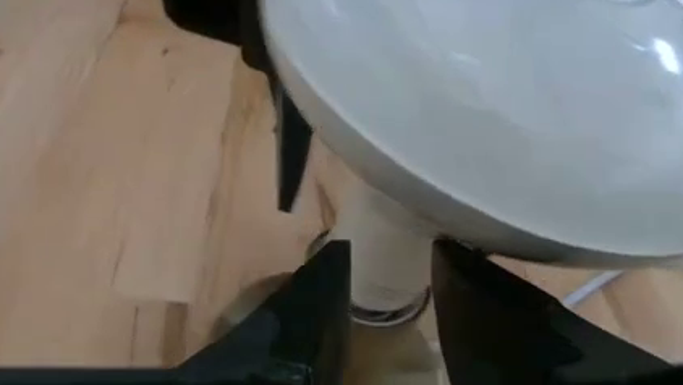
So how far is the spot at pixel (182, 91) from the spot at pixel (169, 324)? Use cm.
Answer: That's roughly 17.3 cm.
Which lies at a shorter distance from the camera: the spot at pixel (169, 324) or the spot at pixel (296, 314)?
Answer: The spot at pixel (296, 314).
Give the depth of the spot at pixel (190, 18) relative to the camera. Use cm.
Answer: Depth: 18.9 cm.
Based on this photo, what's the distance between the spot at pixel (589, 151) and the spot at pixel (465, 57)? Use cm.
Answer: About 2.1 cm apart.
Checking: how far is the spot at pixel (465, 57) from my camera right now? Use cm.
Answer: 7.3 cm, roughly.
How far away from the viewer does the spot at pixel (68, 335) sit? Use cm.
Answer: Estimated at 20.8 cm.
